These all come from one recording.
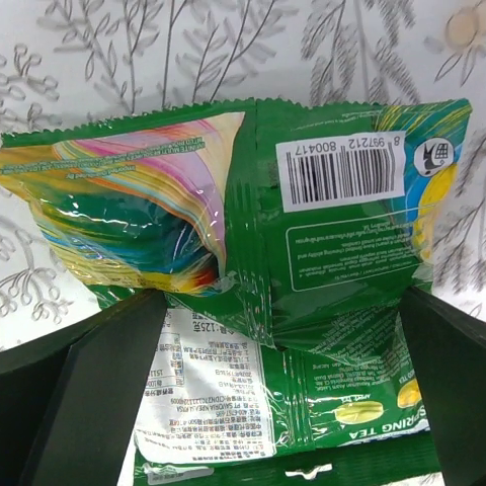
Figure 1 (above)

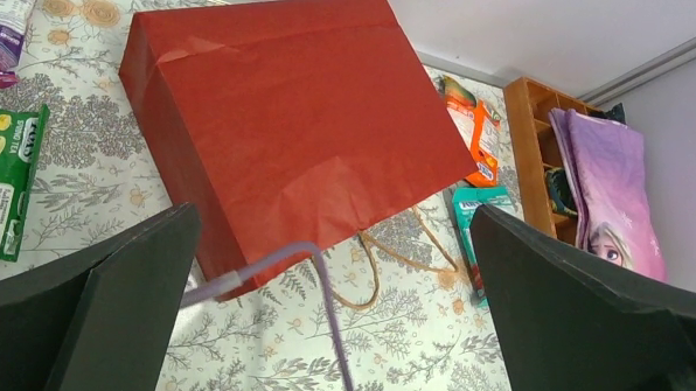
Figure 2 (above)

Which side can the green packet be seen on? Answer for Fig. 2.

Left

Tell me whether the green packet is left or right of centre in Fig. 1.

Right

